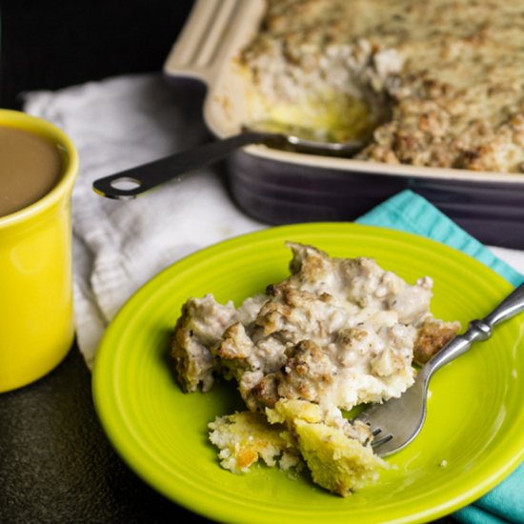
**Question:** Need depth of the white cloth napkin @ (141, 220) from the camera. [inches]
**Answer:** 37.6

